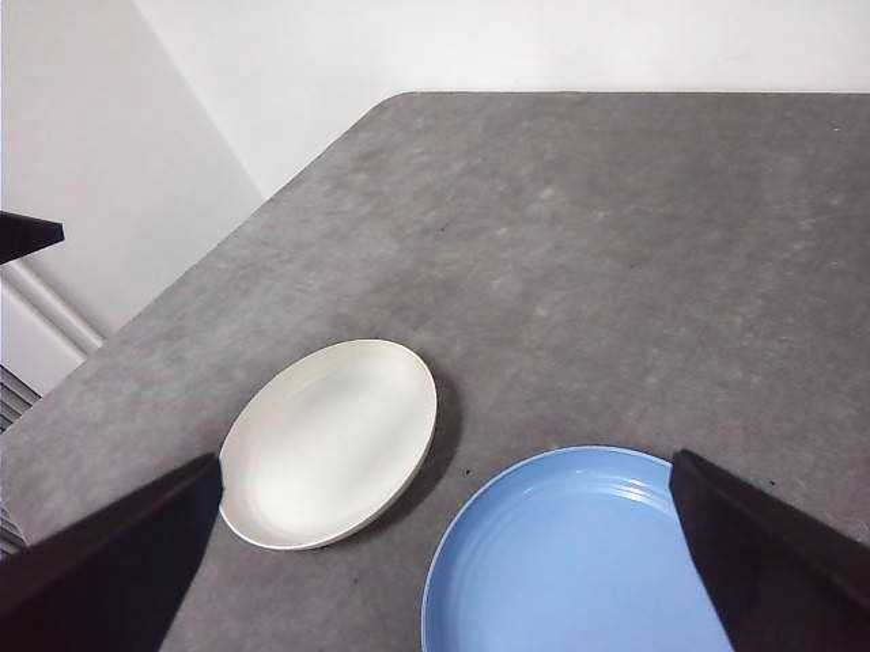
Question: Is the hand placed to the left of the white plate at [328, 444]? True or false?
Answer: False.

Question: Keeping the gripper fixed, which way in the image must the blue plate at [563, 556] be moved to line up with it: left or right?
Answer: left

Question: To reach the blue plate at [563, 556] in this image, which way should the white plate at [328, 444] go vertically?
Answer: down

